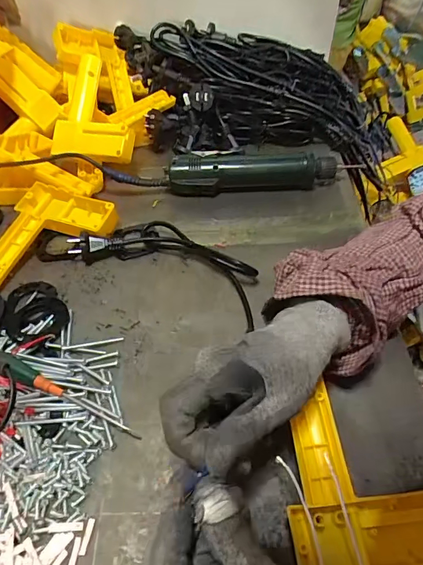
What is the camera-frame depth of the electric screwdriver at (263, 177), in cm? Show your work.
Opposite edges: (167, 175), (337, 173)
True size parallel to the image plane ≈ 22.0 cm
Apparent size = √((337 - 167)² + (175 - 173)²) = 170 px
Focal length ≈ 400 px
Depth = focal length × true size / apparent size = 400 × 22.0 / 170 = 51.8 cm
